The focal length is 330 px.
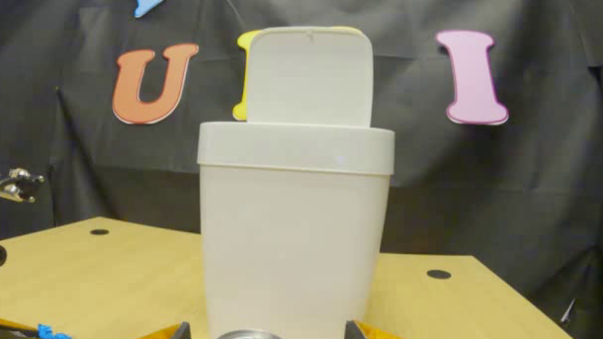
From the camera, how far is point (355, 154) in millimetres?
276

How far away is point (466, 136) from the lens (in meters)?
0.694

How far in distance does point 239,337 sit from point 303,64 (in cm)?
41.1

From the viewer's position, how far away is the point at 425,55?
0.726 meters

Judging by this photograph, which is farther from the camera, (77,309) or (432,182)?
(432,182)

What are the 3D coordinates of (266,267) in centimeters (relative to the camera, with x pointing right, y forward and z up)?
(-3.3, 29.1, -10.8)

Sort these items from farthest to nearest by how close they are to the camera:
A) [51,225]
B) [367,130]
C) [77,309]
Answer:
[51,225] > [77,309] > [367,130]

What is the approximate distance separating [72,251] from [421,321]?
2.351 feet

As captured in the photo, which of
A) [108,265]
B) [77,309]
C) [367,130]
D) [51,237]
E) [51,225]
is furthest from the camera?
[51,225]

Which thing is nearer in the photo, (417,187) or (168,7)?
(417,187)

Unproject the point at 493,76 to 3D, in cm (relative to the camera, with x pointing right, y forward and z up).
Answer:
(49.5, 66.6, 27.6)

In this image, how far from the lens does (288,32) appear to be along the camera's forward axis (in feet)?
1.472

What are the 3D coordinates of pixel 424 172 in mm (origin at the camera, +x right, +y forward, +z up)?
(298, 722, -4)

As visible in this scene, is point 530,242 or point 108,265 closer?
point 108,265

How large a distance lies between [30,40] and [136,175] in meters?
0.764

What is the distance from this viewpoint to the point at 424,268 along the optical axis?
0.622m

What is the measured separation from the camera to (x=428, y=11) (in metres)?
0.729

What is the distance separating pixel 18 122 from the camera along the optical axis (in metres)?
0.710

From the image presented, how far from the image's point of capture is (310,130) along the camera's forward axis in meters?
0.277

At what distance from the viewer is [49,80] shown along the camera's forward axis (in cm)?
78.6

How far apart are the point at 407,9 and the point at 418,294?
80.5 centimetres

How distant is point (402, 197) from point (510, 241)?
13.30 inches

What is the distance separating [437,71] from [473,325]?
0.647 metres
